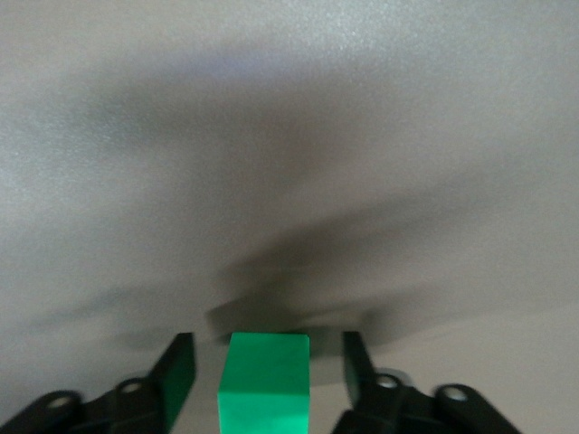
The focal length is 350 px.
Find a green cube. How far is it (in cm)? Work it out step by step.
Pixel: (264, 388)
Edge pixels: (221, 383), (308, 383)
Size in the image = 308 - 221 = 87 px
Actual size: about 3.6 cm
Depth = focal length * actual size / size in the image = 350 * 3.6 / 87 = 14.5 cm
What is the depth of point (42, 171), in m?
0.135
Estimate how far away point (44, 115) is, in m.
0.127
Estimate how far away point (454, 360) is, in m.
0.170
